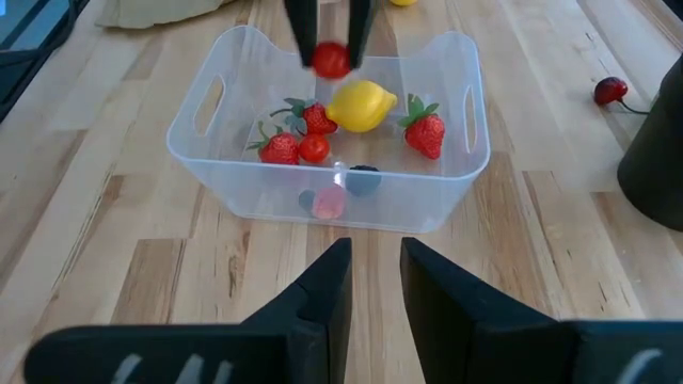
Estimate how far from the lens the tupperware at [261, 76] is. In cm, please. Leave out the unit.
34.0
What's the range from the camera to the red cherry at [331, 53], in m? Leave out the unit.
0.190
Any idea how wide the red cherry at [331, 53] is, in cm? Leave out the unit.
2.1
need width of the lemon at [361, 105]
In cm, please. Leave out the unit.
4.3
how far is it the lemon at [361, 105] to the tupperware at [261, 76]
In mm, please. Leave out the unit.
123
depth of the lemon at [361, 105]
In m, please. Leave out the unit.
0.275
